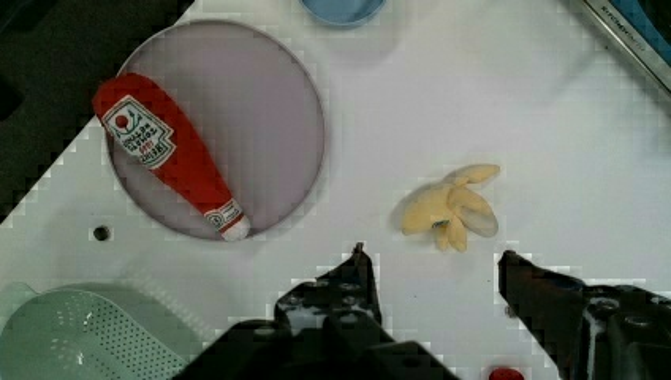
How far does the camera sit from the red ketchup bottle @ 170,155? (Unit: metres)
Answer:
0.484 m
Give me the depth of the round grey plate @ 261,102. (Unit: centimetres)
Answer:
54.8 cm
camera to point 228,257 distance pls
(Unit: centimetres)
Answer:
55.0 cm
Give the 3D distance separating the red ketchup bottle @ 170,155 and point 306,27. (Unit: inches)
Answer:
8.3 in
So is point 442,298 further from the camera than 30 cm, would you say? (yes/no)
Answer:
Yes
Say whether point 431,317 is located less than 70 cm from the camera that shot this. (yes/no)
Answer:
Yes
